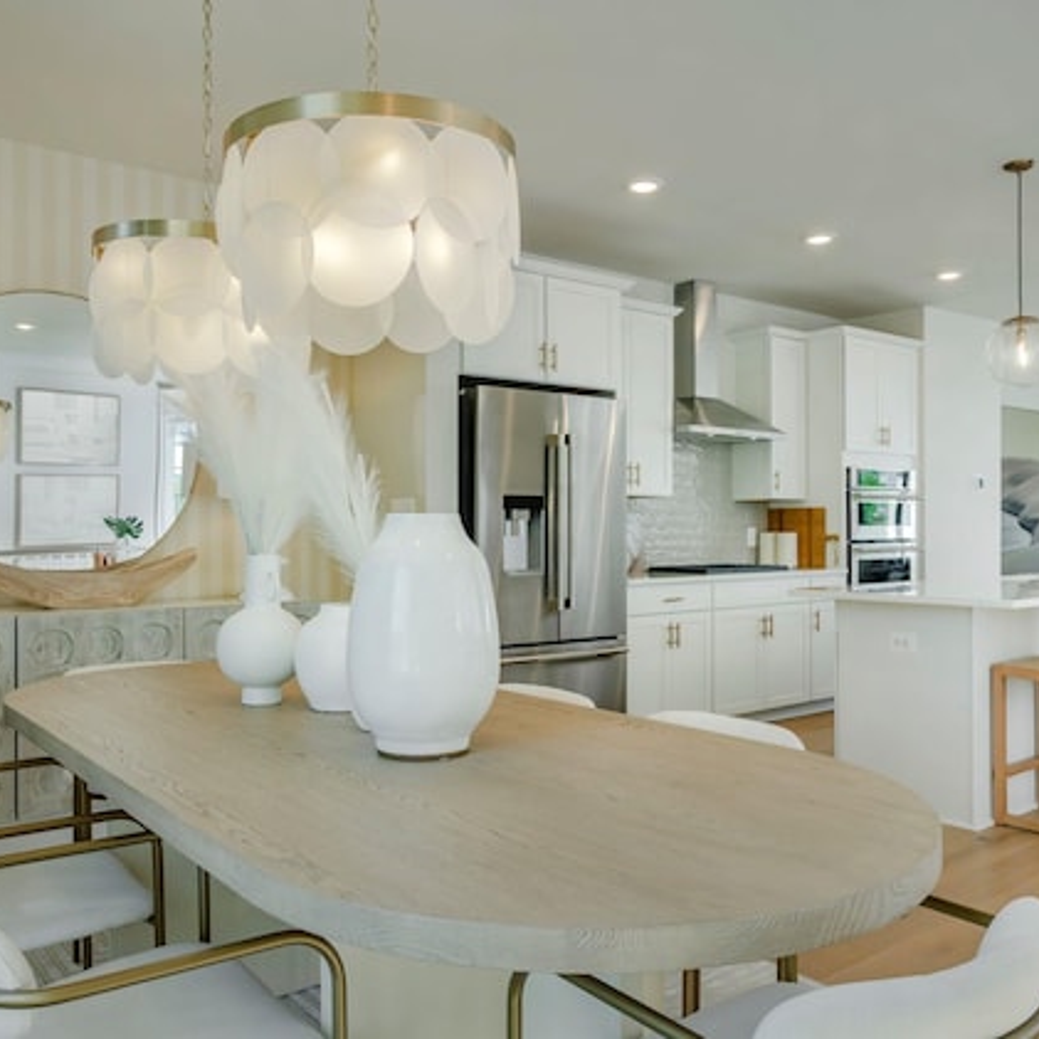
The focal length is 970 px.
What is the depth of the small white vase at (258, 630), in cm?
194.7
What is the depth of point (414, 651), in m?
1.433
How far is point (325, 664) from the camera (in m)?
1.842
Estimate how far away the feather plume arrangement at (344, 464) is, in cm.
168.3
